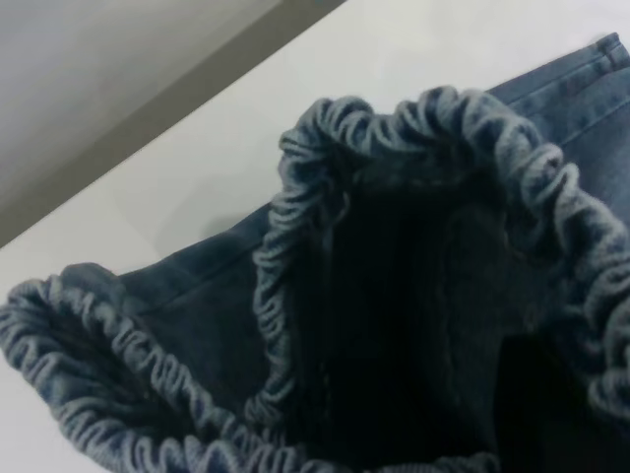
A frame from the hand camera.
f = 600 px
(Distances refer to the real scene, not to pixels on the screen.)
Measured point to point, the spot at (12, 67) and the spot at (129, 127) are 7.5 cm apart.
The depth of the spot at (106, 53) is 37.6 cm.
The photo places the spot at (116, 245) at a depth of 34.2 cm.
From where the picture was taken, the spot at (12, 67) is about 35.9 cm away.
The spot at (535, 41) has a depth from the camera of 42.9 cm.
